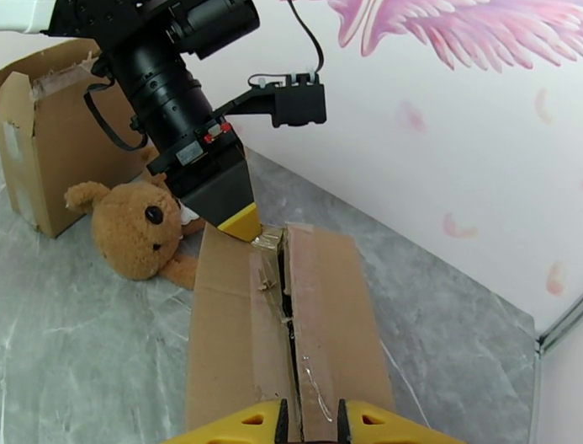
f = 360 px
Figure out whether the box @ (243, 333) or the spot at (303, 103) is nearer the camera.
The box @ (243, 333)
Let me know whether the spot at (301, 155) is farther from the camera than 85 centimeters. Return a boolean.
False
